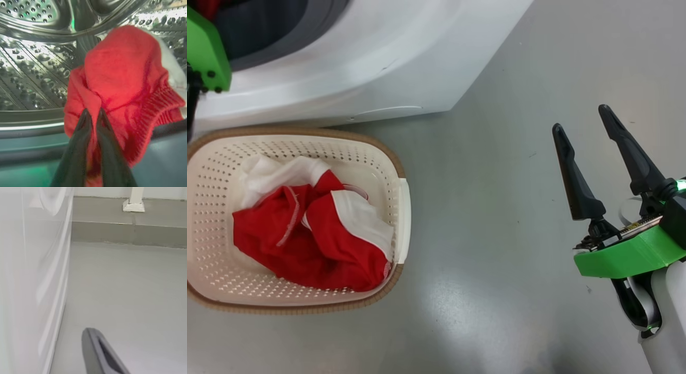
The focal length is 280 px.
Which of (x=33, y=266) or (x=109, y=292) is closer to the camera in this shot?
(x=33, y=266)

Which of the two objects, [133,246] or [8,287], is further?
[133,246]

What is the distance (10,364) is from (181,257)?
2.619ft

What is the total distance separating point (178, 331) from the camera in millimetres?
683

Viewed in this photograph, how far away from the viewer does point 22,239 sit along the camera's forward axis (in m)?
0.20

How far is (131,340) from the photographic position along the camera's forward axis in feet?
2.10

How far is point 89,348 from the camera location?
0.308 ft

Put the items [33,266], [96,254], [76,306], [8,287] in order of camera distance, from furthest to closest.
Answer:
[96,254]
[76,306]
[33,266]
[8,287]

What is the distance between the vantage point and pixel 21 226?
0.19m

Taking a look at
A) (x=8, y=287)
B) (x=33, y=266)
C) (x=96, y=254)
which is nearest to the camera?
(x=8, y=287)

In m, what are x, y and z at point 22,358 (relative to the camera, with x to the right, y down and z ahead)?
(-0.064, 0.071, 0.243)

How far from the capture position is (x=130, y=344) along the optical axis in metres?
0.63

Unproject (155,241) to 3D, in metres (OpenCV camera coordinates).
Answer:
(0.191, -0.125, 0.976)

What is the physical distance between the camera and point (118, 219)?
0.96 metres

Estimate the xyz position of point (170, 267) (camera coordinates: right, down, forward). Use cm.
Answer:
(21.4, -3.7, 88.7)

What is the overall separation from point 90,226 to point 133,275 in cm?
22.4

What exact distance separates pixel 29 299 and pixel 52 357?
28.9 cm

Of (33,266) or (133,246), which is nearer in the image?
(33,266)

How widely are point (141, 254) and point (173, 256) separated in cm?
9.3

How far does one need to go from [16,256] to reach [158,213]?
35.38 inches

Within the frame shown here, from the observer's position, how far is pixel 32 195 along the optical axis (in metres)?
0.22

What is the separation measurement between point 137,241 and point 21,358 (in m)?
0.78

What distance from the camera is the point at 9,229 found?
16.6cm
